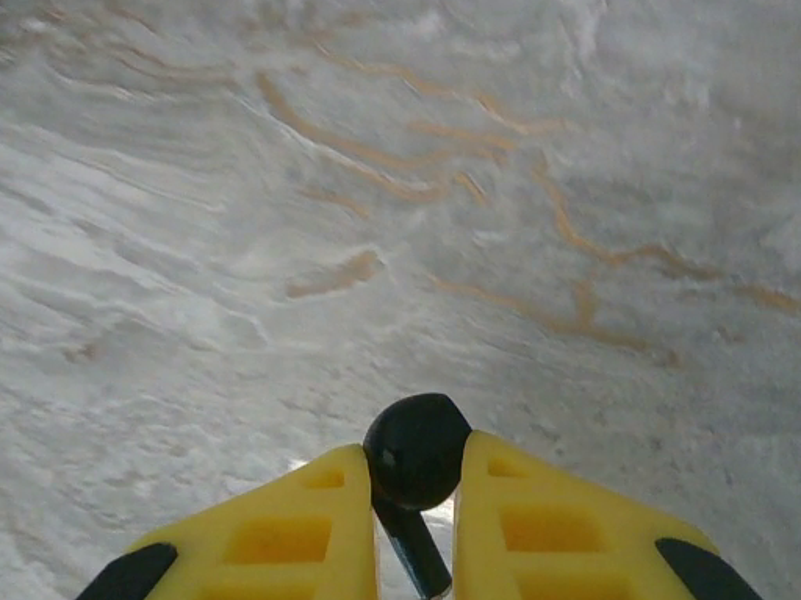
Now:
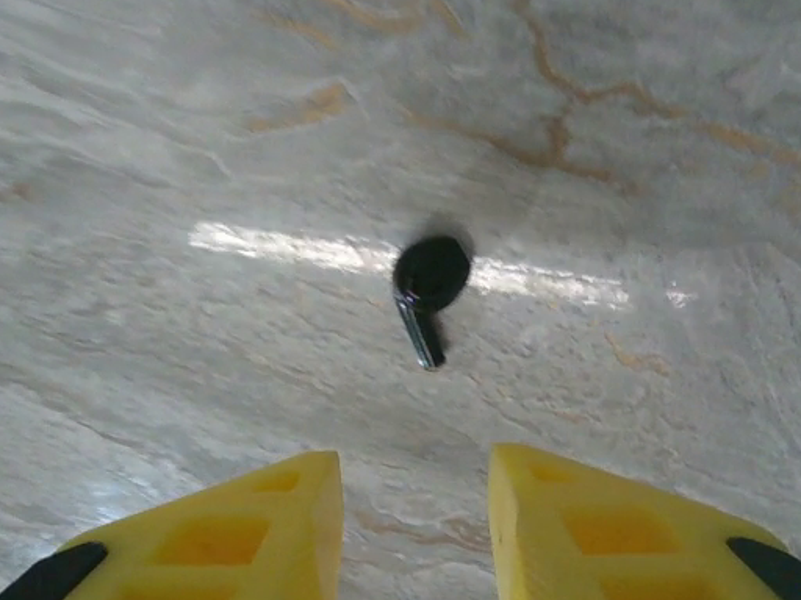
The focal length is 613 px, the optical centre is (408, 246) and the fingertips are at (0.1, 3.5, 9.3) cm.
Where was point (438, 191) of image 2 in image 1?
[464, 360]
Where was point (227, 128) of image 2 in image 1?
[270, 294]
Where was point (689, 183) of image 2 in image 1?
[737, 353]
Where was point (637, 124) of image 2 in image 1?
[668, 287]
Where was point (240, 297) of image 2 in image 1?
[262, 473]
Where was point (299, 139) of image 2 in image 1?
[332, 305]
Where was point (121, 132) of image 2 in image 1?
[180, 297]
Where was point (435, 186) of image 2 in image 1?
[461, 355]
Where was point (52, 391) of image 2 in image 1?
[69, 574]
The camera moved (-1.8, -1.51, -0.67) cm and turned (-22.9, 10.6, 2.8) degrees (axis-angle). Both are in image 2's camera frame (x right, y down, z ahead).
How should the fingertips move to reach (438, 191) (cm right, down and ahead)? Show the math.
In image 1: (464, 360)
Lens distortion: small
Corrected for the turn = (464, 360) rotated by (22.9, -10.6, -2.8) degrees = (348, 111)
Shift in x = 348 − 438 = -90 px
Pixels from centre = 348 − 408 = -60 px
Depth = (focal length × move right − pixels from centre × move ahead) / shift = (613 × (-1.8) − (-60) × (-0.67)) / (-90) = (-1103.4 − 40.2) / (-90) = -1143.6 / (-90) = 12.7 cm
Right of the camera = (x − centre x) × depth / focal length = (438 − 408) × 12.7 / 613 = 0.6 cm
Down from the camera = (y − centre y) × depth / focal length = (191 − 246) × 12.7 / 613 = -1.1 cm
Offset = (right, down, depth) − fingertips = (0.6, -1.1, 12.7) − (0.1, 3.5, 9.3) = (0.5, -4.6, 3.4) cm
Is that point where the fingertips would close? no
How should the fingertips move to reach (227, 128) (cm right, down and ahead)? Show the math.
In image 1: (270, 294)
Lens distortion: small
Corrected for the turn = (270, 294) rotated by (22.9, -10.6, -2.8) degrees = (129, 47)
Shift in x = 129 − 227 = -98 px
Pixels from centre = 129 − 408 = -279 px
Depth = (focal length × move right − pixels from centre × move ahead) / shift = (613 × (-1.8) − (-279) × (-0.67)) / (-98) = (-1103.4 − 186.93) / (-98) = -1290.33 / (-98) = 13.2 cm
Right of the camera = (x − centre x) × depth / focal length = (227 − 408) × 13.2 / 613 = -3.9 cm
Down from the camera = (y − centre y) × depth / focal length = (128 − 246) × 13.2 / 613 = -2.5 cm
Offset = (right, down, depth) − fingertips = (-3.9, -2.5, 13.2) − (0.1, 3.5, 9.3) = (-4.0, -6.0, 3.9) cm
Is that point where the fingertips would close? no
